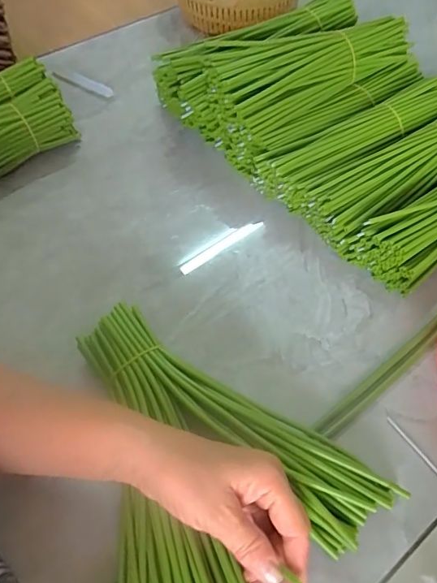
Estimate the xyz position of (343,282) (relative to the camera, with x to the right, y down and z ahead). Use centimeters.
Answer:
(12.9, -0.9, 47.7)

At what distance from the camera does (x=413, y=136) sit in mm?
535

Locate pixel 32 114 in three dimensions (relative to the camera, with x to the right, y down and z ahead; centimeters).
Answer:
(-20.7, -19.8, 55.9)

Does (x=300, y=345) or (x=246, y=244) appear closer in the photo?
(x=300, y=345)

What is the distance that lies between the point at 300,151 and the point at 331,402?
272mm

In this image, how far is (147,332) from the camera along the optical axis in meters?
0.400

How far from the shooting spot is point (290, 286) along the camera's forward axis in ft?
1.559

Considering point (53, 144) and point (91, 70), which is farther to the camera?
point (91, 70)

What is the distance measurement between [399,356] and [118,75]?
0.557 metres

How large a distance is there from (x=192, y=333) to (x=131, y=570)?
203mm

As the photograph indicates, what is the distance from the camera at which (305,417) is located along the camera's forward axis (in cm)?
39.4

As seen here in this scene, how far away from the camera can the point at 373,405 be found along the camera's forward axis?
15.63 inches

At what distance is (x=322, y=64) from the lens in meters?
0.544

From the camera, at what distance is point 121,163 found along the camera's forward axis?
23.19 inches

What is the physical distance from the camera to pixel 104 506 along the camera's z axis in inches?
14.22

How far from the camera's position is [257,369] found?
425mm

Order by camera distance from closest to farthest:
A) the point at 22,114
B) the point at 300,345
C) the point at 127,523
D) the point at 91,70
the point at 127,523, the point at 300,345, the point at 22,114, the point at 91,70

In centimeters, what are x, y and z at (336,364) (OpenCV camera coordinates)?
(10.9, 6.7, 42.4)

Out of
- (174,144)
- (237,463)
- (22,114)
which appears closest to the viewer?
(237,463)

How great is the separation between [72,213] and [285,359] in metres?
0.289

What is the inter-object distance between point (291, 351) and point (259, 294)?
0.070 meters

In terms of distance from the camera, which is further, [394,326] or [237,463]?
[394,326]

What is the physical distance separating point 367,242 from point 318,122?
0.550 ft
